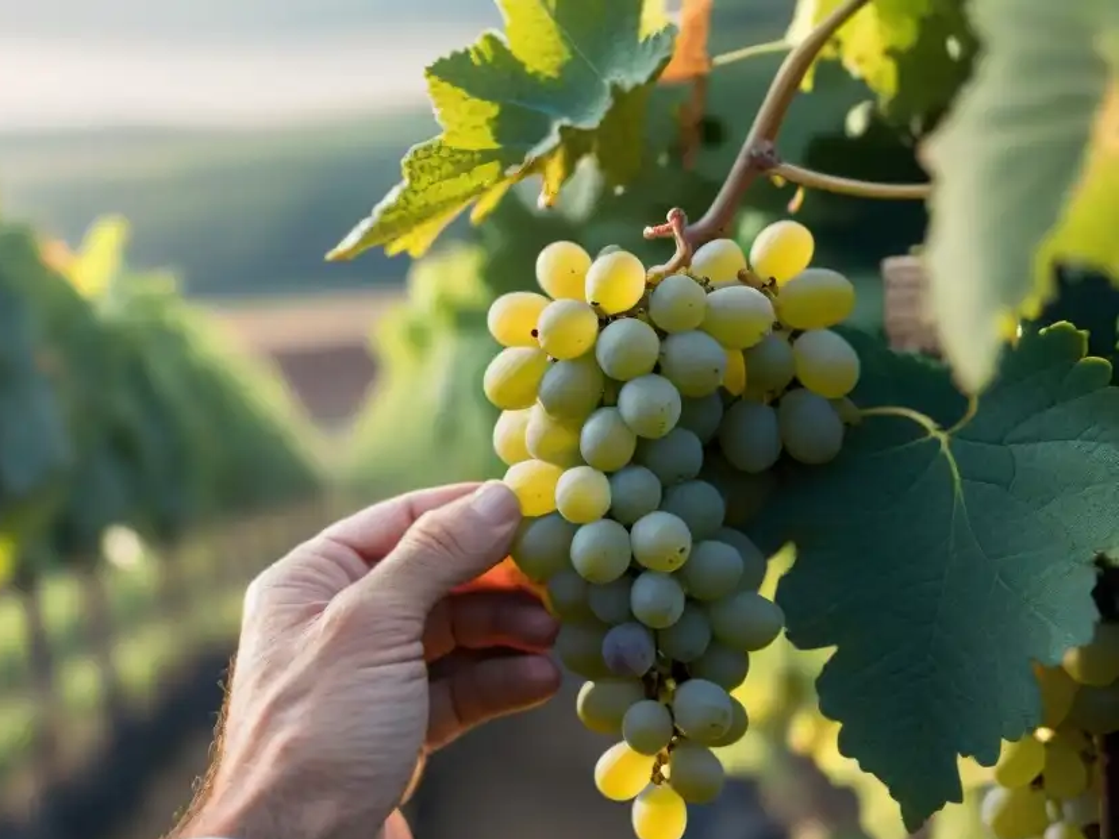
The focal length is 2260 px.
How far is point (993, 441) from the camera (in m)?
0.776
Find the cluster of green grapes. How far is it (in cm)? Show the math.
Location: (661, 480)
Edges: (639, 834), (700, 247)
Size in the image = √((700 − 639)² + (834 − 247)²) = 590 px
Actual size ≈ 20.0 cm
Distance from the camera = focal length × actual size ÷ size in the image = 2260 × 20.0 ÷ 590 = 76.6 cm
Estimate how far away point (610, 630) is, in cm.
77.0
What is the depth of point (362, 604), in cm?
80.2
